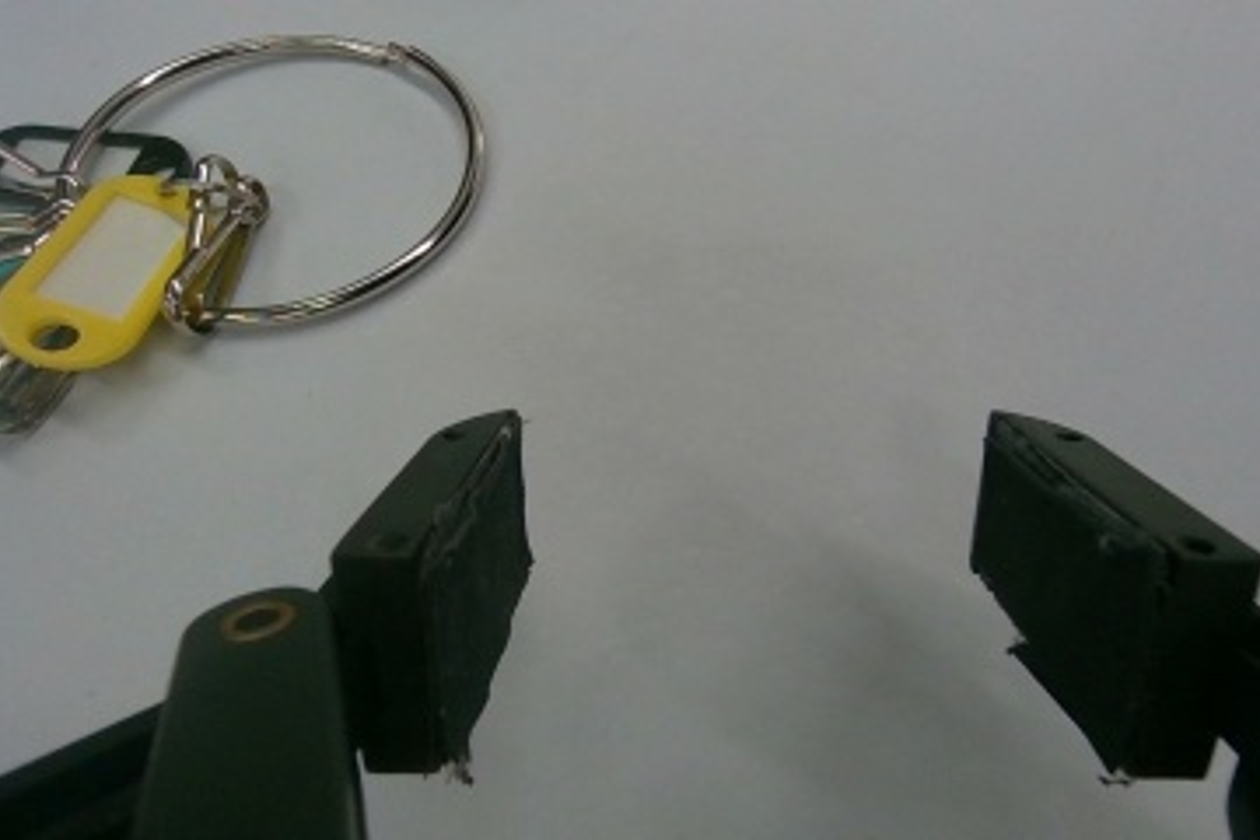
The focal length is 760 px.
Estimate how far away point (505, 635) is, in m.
0.08
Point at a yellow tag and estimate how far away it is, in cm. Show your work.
Pixel: (75, 306)
Edge pixels: (53, 231), (152, 319)
Size in pixels = √((152 − 53)² + (319 − 231)²) = 132 px
Real size ≈ 2.5 cm
Depth = focal length × real size / size in pixels = 760 × 2.5 / 132 = 14.4 cm
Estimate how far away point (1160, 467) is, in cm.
13.6
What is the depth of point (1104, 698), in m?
0.07
